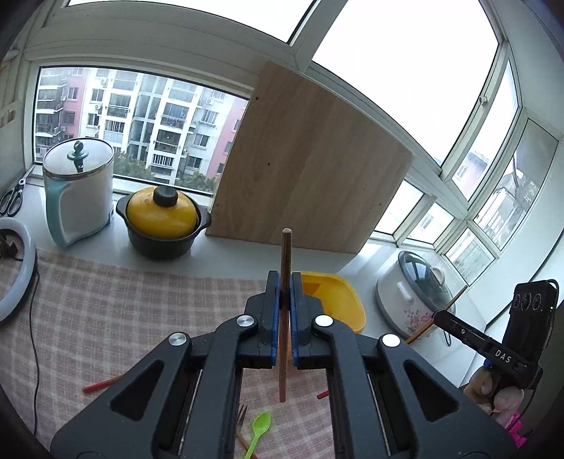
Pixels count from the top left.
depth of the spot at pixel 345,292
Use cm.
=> approx. 35.8 cm
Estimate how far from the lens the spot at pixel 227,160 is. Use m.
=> approx. 0.424 m
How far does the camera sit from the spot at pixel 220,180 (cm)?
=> approx. 44.3 cm
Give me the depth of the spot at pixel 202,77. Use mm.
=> approx. 348 mm
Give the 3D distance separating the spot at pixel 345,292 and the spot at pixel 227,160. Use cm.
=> approx. 34.3 cm
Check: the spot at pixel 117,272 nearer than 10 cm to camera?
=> no
